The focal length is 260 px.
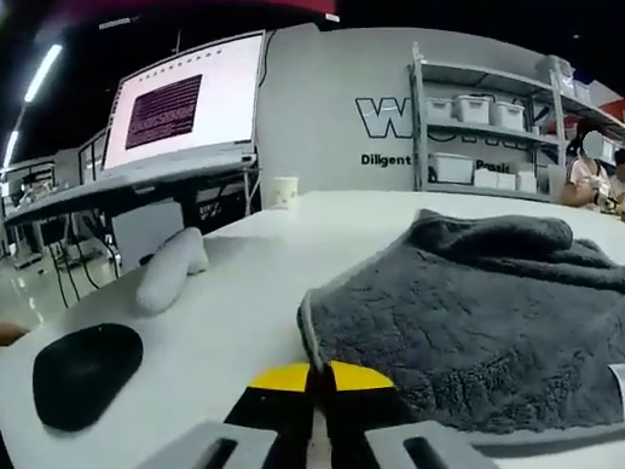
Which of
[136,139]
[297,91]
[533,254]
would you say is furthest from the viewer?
[297,91]

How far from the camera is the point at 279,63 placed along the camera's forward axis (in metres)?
2.469

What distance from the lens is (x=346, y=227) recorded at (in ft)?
1.464

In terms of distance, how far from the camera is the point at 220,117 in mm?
349

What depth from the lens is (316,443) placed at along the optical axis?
0.275 ft

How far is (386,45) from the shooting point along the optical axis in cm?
223.7

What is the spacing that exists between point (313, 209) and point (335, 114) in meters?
2.306

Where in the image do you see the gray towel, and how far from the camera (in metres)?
[493, 323], 0.143 metres

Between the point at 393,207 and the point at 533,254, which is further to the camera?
the point at 393,207

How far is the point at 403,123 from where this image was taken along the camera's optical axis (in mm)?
2456

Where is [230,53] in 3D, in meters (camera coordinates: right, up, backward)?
(-0.143, 0.318, -0.347)

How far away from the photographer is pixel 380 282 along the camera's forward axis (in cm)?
22.4

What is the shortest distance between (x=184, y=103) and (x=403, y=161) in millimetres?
2568

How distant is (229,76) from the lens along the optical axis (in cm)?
34.8

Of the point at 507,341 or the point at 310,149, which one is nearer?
the point at 507,341

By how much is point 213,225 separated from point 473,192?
2480 millimetres

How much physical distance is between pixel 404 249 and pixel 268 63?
3039mm

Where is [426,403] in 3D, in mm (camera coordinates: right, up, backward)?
(54, -79, -93)
